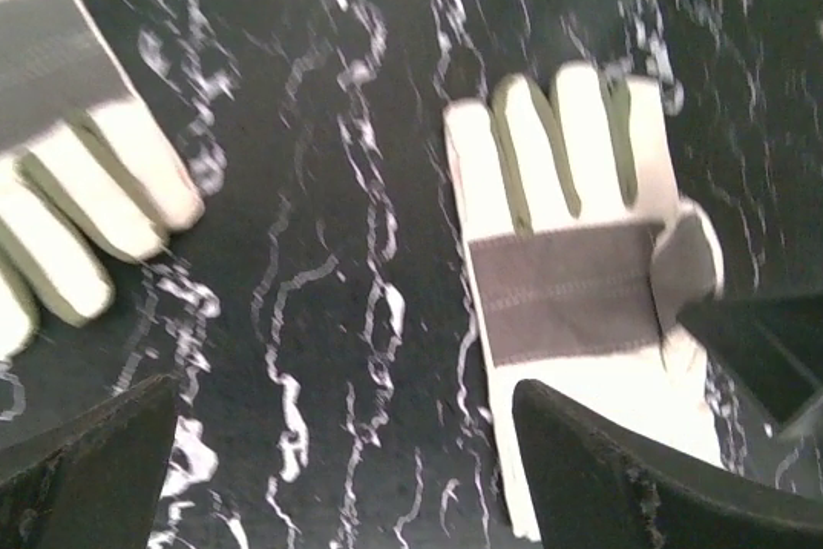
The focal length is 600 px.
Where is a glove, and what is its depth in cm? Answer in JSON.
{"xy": [589, 250], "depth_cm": 33.7}
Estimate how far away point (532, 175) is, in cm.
33.7
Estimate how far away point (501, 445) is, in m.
0.316
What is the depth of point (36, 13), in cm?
31.2
